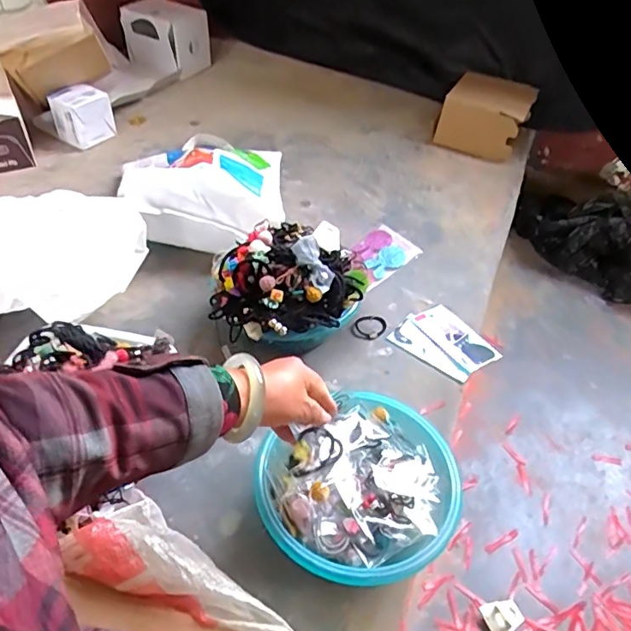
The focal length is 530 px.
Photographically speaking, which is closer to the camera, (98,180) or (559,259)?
(98,180)

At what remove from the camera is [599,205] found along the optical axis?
123.4 centimetres

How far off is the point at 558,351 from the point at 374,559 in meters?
0.746

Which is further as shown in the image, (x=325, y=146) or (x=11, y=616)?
(x=325, y=146)

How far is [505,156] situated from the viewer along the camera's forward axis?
1.268 meters

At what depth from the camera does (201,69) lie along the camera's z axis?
1.464m

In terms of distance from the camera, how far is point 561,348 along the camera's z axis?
1118 millimetres

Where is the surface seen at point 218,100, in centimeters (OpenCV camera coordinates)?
(-24.6, -54.6, 136.2)

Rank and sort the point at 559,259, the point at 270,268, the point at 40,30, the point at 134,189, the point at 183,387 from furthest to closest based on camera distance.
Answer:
the point at 559,259, the point at 40,30, the point at 134,189, the point at 270,268, the point at 183,387

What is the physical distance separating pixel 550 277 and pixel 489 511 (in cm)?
65.3

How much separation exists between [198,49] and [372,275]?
99.7cm

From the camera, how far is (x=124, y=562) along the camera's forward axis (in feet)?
1.628

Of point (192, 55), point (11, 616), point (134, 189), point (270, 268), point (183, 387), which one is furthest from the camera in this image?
point (192, 55)

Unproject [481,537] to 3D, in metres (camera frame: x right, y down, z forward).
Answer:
(0.256, 0.342, 0.815)

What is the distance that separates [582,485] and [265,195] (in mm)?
736

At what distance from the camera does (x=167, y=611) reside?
1.649 feet

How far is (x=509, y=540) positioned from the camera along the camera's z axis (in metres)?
0.815

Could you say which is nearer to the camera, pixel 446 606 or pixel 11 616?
pixel 11 616

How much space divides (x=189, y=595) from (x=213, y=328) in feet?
1.235

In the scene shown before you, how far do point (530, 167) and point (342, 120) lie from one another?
594 mm

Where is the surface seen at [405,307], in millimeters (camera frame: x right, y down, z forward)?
(150, -13, 888)

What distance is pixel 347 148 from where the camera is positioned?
1.265 metres

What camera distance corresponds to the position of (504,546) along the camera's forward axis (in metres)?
0.807
